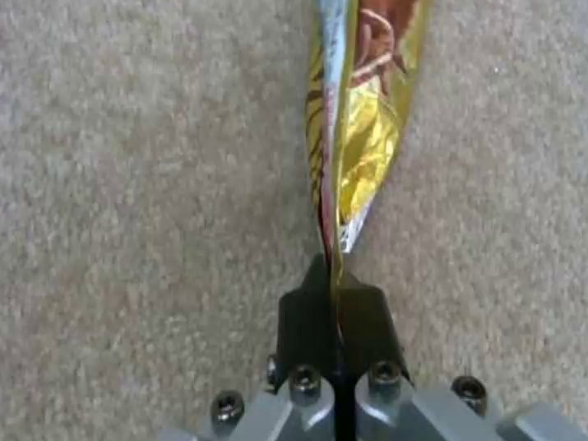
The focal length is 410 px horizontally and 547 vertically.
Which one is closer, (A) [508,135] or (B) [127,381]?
(B) [127,381]

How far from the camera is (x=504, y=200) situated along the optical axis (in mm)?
162

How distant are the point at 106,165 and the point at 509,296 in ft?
0.489

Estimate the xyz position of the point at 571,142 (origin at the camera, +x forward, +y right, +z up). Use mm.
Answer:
(179, 124, 26)

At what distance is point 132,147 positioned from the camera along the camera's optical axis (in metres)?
0.146

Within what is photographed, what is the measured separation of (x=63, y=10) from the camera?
0.540 feet

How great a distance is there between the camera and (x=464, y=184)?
0.532 ft

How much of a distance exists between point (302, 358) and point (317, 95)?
0.233 feet

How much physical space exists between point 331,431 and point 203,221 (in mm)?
74

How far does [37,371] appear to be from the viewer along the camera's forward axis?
0.115 metres

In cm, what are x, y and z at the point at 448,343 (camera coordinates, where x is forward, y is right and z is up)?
(13.7, 5.3, -3.1)

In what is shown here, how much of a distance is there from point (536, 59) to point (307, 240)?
0.140 meters

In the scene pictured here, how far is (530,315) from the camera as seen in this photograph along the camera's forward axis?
145 millimetres

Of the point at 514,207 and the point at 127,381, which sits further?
the point at 514,207

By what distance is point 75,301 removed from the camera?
0.406 feet

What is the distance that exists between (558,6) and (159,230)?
0.219m

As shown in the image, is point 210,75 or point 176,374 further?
point 210,75

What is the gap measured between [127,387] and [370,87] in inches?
4.22

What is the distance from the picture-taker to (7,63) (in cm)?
15.2

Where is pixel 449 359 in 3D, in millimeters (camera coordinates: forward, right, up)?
(135, 52, -35)

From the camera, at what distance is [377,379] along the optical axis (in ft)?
0.282
